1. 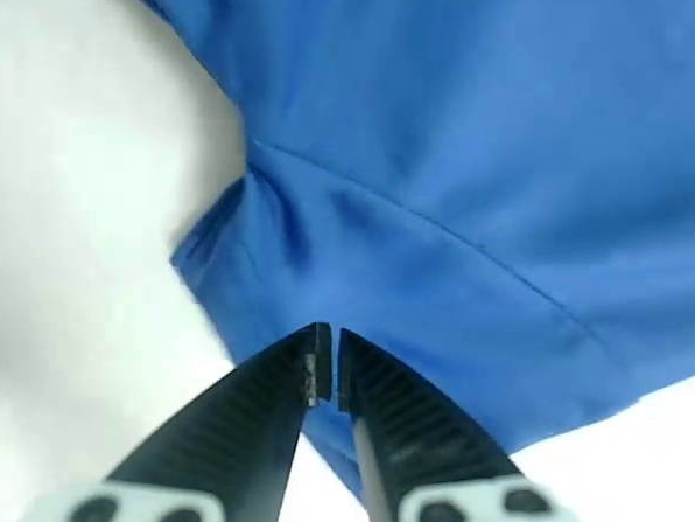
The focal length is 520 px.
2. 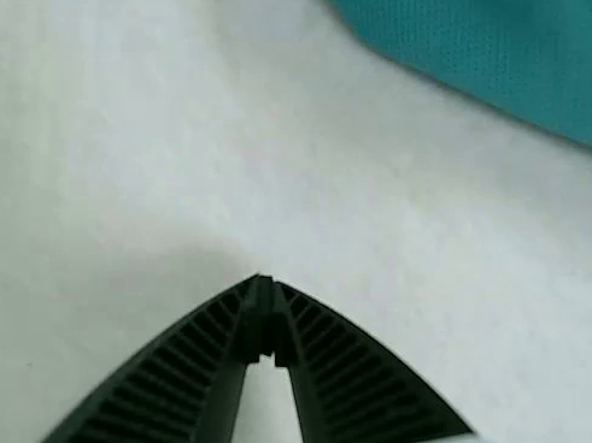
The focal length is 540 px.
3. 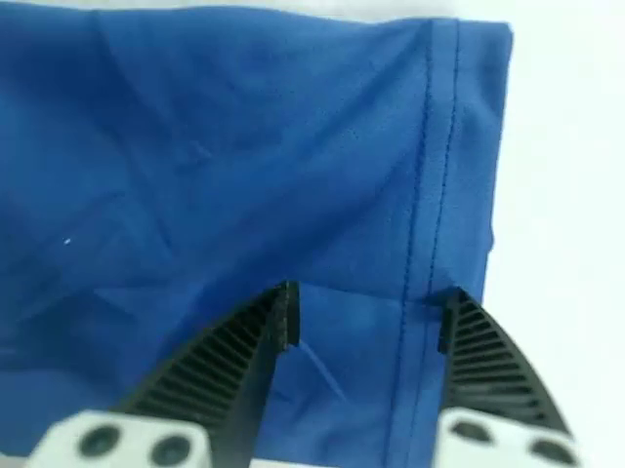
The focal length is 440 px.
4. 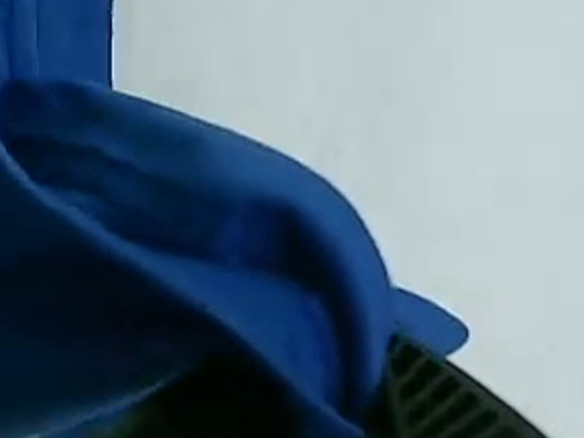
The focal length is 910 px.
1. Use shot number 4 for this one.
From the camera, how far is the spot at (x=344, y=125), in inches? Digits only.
10.5
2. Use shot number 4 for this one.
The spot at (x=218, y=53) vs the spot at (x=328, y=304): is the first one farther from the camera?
yes
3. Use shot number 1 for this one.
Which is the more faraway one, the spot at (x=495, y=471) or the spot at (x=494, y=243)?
spot at (x=494, y=243)
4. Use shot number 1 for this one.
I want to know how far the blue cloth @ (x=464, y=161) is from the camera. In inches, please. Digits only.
5.7
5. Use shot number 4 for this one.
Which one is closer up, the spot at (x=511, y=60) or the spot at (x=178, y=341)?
spot at (x=178, y=341)
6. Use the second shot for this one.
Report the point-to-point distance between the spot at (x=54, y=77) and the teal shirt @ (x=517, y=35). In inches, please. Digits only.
5.1
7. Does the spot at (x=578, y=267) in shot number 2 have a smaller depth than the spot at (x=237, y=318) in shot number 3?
no
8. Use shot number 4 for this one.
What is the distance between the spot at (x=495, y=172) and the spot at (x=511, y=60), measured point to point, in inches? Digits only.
1.5
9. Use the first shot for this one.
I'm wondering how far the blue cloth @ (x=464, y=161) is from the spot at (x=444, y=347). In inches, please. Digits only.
2.2
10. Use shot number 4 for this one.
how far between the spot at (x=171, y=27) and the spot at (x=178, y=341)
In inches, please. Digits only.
6.0
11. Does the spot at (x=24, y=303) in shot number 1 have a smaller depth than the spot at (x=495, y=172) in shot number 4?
yes
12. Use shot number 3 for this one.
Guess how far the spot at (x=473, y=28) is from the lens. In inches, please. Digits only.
4.9
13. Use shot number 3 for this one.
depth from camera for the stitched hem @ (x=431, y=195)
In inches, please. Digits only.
5.2
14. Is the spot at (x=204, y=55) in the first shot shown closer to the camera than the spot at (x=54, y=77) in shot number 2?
yes
